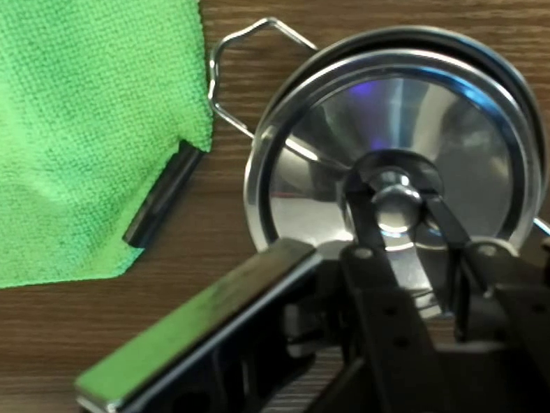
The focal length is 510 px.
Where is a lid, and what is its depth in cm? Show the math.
Pixel: (397, 99)
Edges: (253, 149), (538, 146)
Span in the image = √((538 - 253)² + (149 - 146)²) = 285 px
True span ≈ 9.7 cm
Distance from the camera = focal length × true span / span in the image = 510 × 9.7 / 285 = 17.4 cm
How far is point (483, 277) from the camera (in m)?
0.118
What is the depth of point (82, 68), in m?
0.185
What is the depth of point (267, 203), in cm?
18.6
